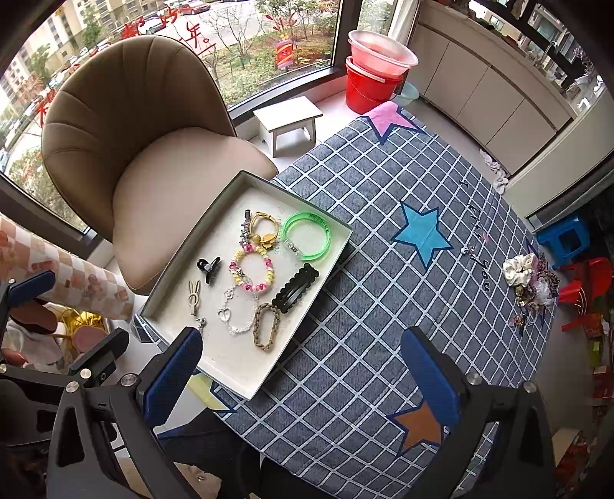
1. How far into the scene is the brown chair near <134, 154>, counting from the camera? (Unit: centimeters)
56.8 cm
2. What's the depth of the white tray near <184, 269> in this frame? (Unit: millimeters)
353 mm
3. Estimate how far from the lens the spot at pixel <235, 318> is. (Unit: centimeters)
33.6 cm
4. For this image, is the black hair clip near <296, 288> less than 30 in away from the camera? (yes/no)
yes
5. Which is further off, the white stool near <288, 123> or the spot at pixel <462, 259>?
the white stool near <288, 123>
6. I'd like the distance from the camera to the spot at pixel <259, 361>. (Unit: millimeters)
322 mm
